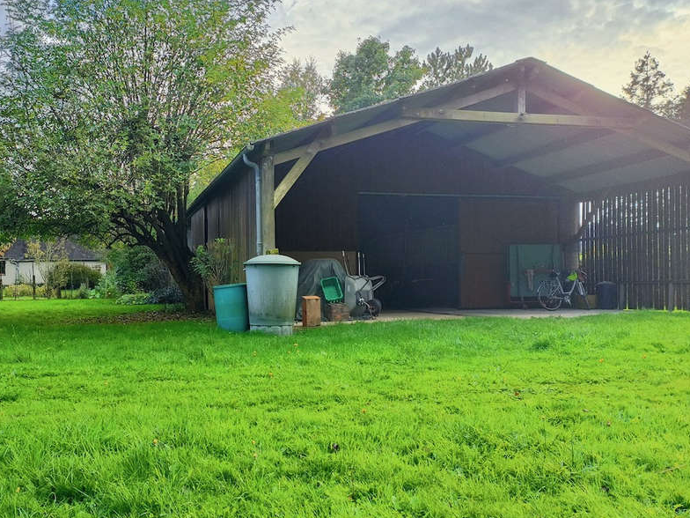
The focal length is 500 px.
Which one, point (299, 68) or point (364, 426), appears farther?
point (299, 68)

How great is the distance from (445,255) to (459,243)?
638mm

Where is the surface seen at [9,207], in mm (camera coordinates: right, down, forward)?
(-6089, -937, 8558)

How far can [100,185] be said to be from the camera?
8.04 meters

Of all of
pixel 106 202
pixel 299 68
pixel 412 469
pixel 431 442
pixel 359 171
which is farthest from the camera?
pixel 299 68

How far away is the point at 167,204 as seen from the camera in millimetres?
10269

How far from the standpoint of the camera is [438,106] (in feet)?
28.1

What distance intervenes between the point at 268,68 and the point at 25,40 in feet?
15.1

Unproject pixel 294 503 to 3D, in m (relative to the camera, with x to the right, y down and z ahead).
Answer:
(-0.17, 0.83, 1.63)

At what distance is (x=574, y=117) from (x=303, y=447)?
8598mm

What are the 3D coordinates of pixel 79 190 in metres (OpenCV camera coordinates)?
(-4.38, -1.12, 7.91)

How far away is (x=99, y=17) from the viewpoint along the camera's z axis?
8.55m

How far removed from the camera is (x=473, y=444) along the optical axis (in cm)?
231

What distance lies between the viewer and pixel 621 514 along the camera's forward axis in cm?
162

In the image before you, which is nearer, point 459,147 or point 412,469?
point 412,469

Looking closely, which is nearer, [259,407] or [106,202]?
[259,407]

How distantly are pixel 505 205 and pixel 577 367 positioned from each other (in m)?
9.36

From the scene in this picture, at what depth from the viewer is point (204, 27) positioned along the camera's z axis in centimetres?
942

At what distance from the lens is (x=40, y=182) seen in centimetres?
783

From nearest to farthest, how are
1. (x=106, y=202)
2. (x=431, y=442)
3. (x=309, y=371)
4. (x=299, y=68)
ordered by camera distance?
1. (x=431, y=442)
2. (x=309, y=371)
3. (x=106, y=202)
4. (x=299, y=68)

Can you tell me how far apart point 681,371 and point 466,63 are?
30663mm

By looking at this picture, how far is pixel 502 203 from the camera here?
516 inches

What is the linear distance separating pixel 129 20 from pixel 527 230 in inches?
398
